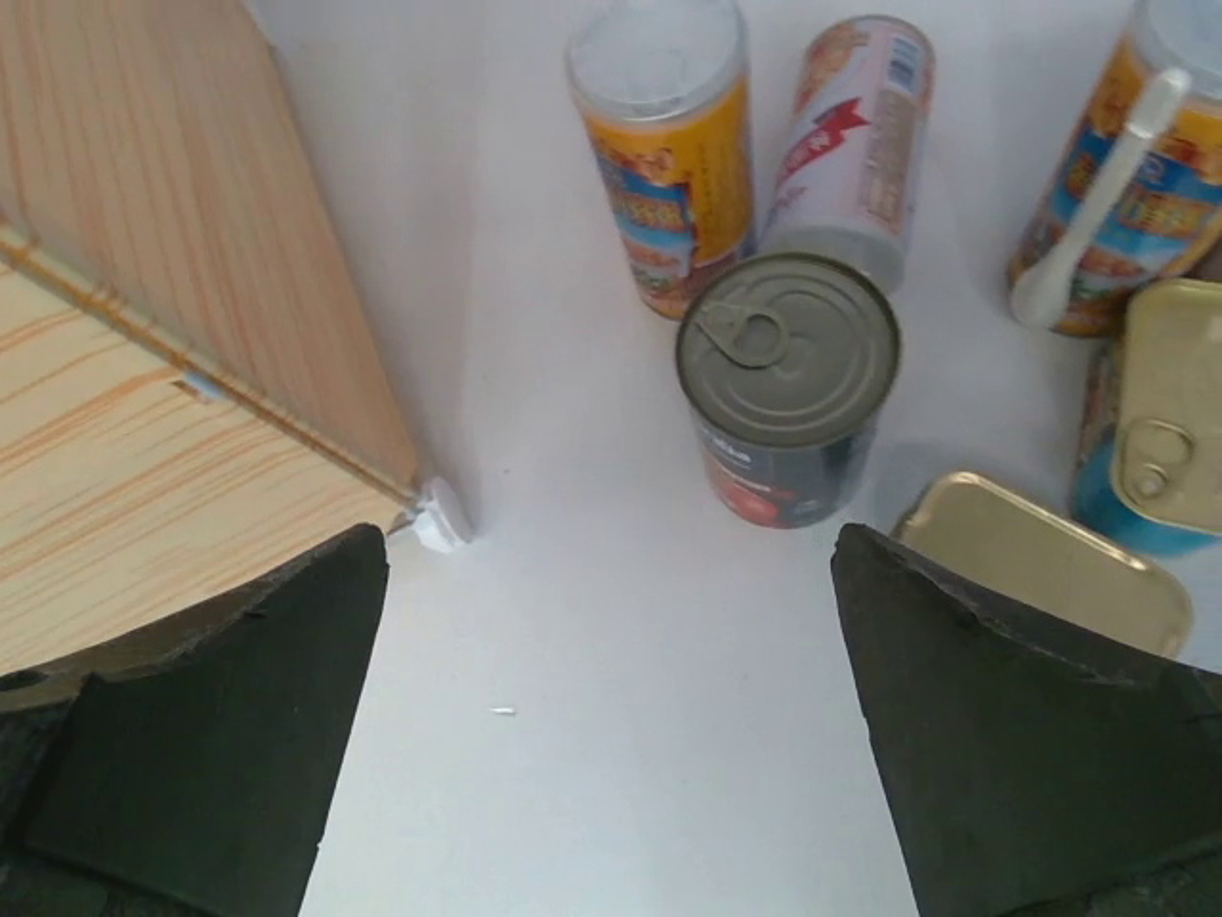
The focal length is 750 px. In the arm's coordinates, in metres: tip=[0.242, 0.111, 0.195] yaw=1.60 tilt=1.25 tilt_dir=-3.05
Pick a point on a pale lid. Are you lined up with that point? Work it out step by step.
Pale lid: at (1169, 430)
Spot straight below the gripper: (694, 645)
Offset right in the image ≈ 0.182 m
Offset up in the image ≈ 0.066 m
Image right, in the arm's axes = (cos(yaw), sin(yaw)) = (cos(1.60), sin(1.60)) = (-0.029, 1.000)
Image up, in the arm's axes = (-sin(yaw), cos(yaw)) = (-1.000, -0.029)
Move = offset right · image right + offset up · image up = 0.182 · (-0.029, 1.000) + 0.066 · (-1.000, -0.029) = (-0.071, 0.180) m
Target = tip + move = (0.242, 0.111) + (-0.071, 0.180) = (0.171, 0.291) m
Distance to move = √((-0.071)² + 0.180²) = 0.193 m
Lined up (within 0.02 m)? 0.193 ≥ 0.02, so no
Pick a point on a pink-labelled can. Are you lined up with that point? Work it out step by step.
Pink-labelled can: at (850, 167)
Spot straight below the gripper: (694, 645)
Offset right in the image ≈ 0.081 m
Offset up in the image ≈ 0.191 m
Image right, in the arm's axes = (cos(yaw), sin(yaw)) = (cos(1.60), sin(1.60)) = (-0.029, 1.000)
Image up, in the arm's axes = (-sin(yaw), cos(yaw)) = (-1.000, -0.029)
Move = offset right · image right + offset up · image up = 0.081 · (-0.029, 1.000) + 0.191 · (-1.000, -0.029) = (-0.193, 0.075) m
Target = tip + move = (0.242, 0.111) + (-0.193, 0.075) = (0.049, 0.186) m
Distance to move = √((-0.193)² + 0.075²) = 0.207 m
Lined up (within 0.02 m)? 0.207 ≥ 0.02, so no
